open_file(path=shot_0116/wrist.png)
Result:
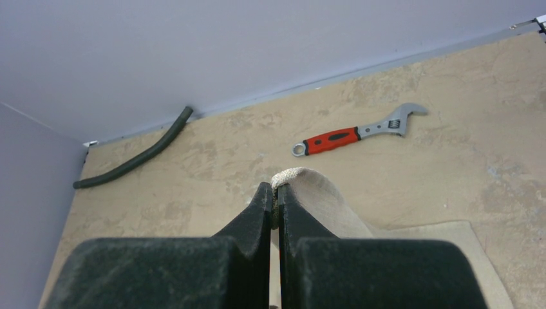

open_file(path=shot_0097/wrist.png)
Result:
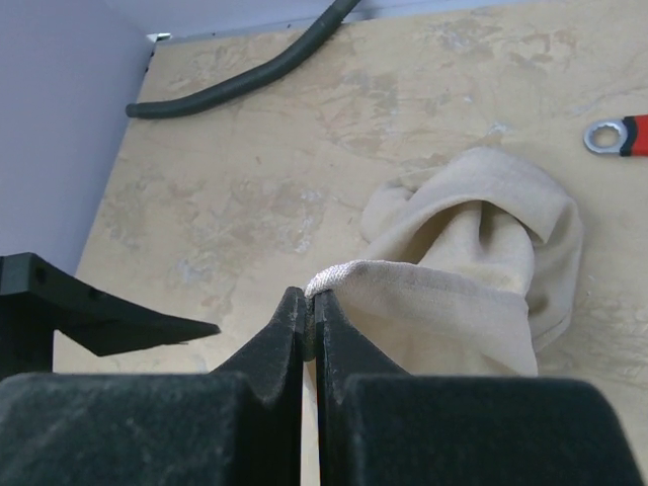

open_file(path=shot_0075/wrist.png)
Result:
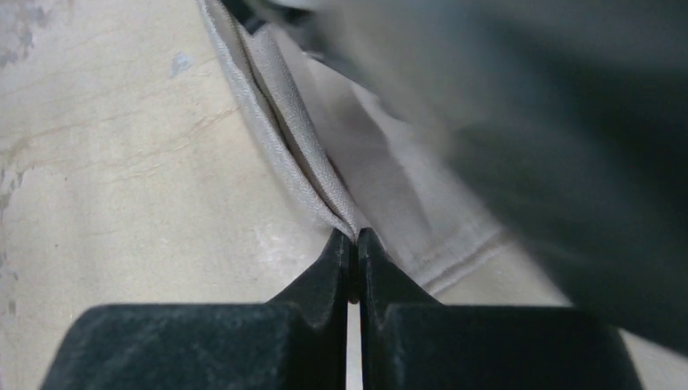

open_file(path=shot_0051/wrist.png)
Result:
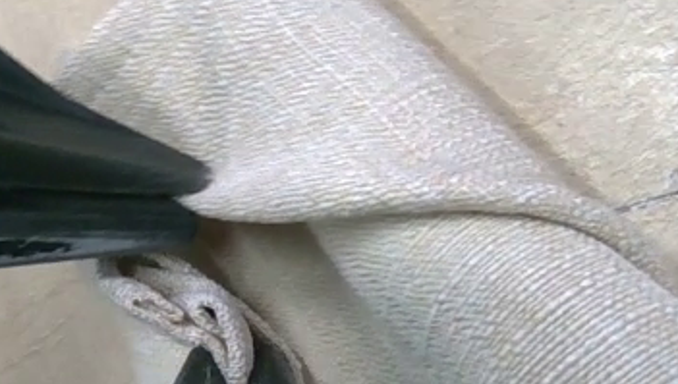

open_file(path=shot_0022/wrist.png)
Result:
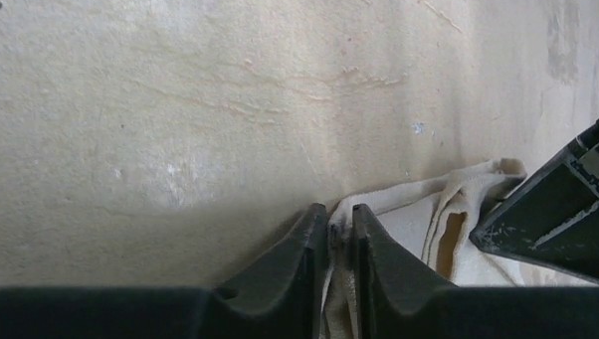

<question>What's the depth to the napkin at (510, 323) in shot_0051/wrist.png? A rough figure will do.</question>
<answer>roughly 11cm</answer>
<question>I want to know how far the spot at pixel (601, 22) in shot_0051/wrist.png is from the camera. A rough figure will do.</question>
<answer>roughly 13cm</answer>
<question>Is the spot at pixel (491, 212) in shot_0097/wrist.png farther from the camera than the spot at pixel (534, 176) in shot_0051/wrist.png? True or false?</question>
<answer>true</answer>
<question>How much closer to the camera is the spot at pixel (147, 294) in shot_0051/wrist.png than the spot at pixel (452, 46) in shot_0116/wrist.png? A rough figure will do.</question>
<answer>41cm</answer>
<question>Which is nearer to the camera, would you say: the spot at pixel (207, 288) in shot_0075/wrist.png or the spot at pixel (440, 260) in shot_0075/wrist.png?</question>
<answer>the spot at pixel (440, 260) in shot_0075/wrist.png</answer>
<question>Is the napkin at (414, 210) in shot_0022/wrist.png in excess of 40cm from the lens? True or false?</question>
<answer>false</answer>
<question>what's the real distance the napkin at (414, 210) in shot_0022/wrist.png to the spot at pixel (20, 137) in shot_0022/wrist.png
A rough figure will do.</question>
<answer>roughly 15cm</answer>
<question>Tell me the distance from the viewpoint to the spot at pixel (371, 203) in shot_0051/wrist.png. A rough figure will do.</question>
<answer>roughly 12cm</answer>
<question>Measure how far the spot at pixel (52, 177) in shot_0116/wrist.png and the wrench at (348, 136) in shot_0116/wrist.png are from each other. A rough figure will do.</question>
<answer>roughly 79cm</answer>
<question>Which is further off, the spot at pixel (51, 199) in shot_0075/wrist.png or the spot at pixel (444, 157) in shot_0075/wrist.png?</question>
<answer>the spot at pixel (51, 199) in shot_0075/wrist.png</answer>
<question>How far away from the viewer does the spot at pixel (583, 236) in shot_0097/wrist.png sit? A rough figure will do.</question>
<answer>roughly 36cm</answer>
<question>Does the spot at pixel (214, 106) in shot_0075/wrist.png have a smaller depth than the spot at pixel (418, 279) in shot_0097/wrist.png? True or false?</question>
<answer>false</answer>
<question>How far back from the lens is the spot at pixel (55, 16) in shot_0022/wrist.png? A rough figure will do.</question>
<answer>roughly 10cm</answer>
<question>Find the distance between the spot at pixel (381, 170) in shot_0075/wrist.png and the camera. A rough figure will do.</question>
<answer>roughly 19cm</answer>
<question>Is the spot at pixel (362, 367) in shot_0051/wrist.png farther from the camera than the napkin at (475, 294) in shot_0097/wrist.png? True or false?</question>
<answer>false</answer>
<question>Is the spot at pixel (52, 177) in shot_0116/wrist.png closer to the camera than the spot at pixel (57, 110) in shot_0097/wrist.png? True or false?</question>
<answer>false</answer>
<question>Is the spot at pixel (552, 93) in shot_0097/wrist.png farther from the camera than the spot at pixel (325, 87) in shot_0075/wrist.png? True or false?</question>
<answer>true</answer>
